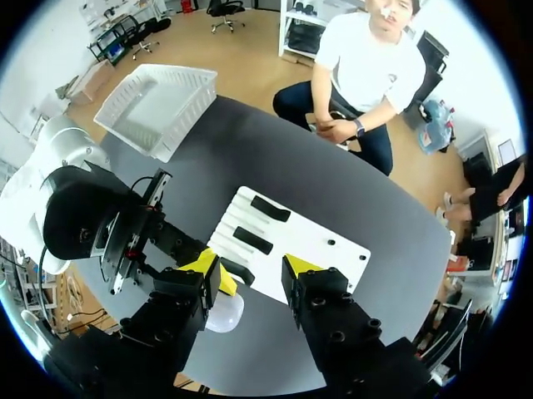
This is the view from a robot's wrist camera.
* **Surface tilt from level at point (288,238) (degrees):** 0
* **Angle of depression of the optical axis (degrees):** 77
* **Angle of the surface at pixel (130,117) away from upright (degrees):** 88
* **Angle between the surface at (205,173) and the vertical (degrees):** 90
